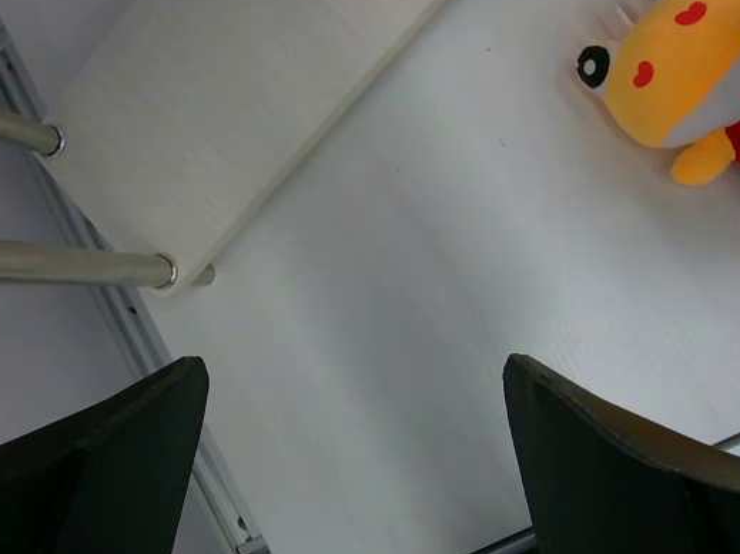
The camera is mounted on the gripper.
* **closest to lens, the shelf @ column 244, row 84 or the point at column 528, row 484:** The point at column 528, row 484.
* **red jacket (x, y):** Red jacket not visible.
